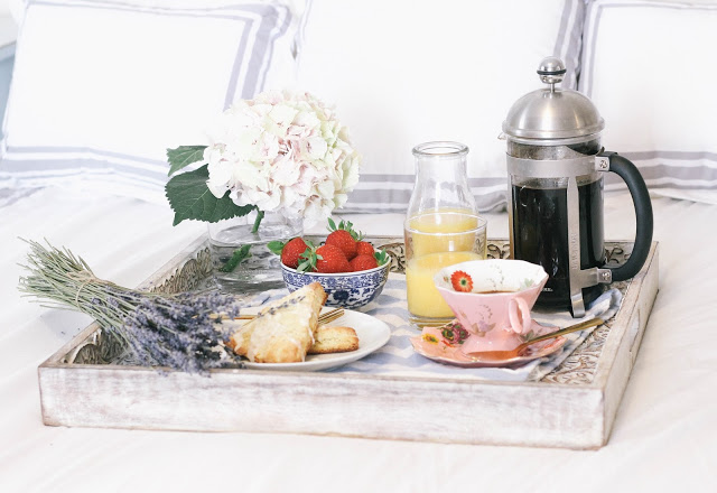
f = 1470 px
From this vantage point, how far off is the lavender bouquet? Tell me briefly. Close to 1.34 m.
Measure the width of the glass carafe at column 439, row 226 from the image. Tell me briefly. 0.08 m or so.
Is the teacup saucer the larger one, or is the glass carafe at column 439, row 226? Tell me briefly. The glass carafe comes out bigger.
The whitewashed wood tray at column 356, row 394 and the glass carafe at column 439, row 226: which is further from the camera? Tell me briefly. The glass carafe.
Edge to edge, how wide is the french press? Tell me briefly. Something like 0.13 m.
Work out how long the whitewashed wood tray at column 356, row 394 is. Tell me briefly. Maybe 0.51 m.
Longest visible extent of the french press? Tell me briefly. Around 0.25 m long.
